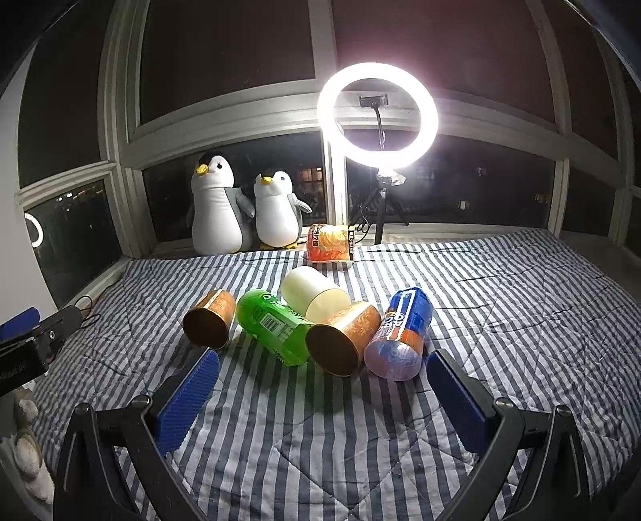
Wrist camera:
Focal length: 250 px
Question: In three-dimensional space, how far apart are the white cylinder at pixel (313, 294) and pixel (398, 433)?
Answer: ~20.5 centimetres

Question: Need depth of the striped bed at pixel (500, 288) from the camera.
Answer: ~40.4 centimetres

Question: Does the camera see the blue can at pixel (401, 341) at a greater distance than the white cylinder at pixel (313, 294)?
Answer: No

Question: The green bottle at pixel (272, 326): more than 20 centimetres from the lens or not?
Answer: Yes

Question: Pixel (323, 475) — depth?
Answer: ~17.8 centimetres

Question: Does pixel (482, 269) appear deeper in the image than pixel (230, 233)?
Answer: No

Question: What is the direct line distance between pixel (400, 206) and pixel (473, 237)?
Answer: ~26.8 centimetres

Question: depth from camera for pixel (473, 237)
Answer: ~68.5 centimetres

